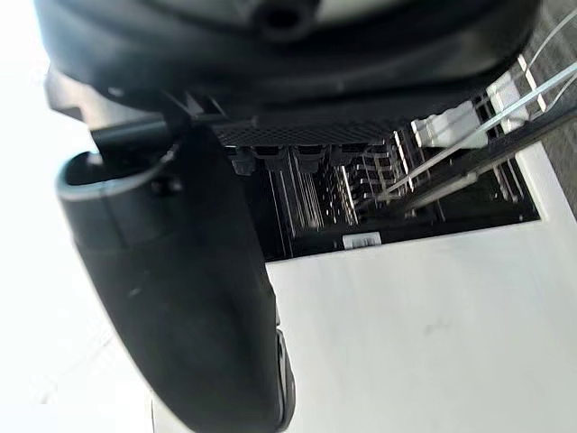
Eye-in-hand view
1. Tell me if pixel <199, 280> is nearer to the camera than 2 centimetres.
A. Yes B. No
B
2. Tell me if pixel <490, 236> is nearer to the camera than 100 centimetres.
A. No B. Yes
B
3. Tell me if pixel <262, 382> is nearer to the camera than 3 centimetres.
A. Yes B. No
B
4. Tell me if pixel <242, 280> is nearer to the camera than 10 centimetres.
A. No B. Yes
B
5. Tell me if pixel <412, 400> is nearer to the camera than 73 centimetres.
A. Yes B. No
A
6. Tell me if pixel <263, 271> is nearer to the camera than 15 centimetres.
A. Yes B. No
A
